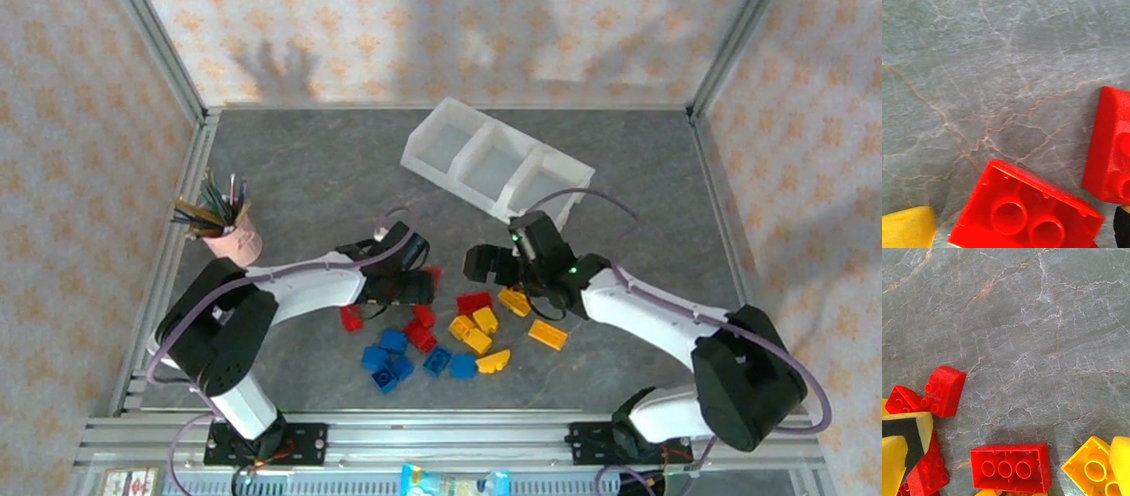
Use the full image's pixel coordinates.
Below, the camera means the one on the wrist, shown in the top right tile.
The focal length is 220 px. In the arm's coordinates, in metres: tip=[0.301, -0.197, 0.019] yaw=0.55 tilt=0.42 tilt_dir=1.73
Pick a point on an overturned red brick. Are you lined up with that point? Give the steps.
Overturned red brick: at (1024, 217)
Spot straight below the gripper: (1021, 217)
Error right in the image ≈ -0.001 m
Error up in the image ≈ 0.006 m
Image right, in the arm's axes = (cos(yaw), sin(yaw)) = (cos(0.55), sin(0.55)) = (0.853, 0.523)
Image up, in the arm's axes = (-sin(yaw), cos(yaw)) = (-0.523, 0.853)
Move = error right · image right + error up · image up = -0.001 · (0.853, 0.523) + 0.006 · (-0.523, 0.853) = (-0.004, 0.005) m
Goal = tip + move = (0.301, -0.197) + (-0.004, 0.005) = (0.297, -0.192) m
Distance to move = √((-0.004)² + 0.005²) = 0.006 m
Lined up (within 0.02 m)? 0.006 < 0.02, so yes
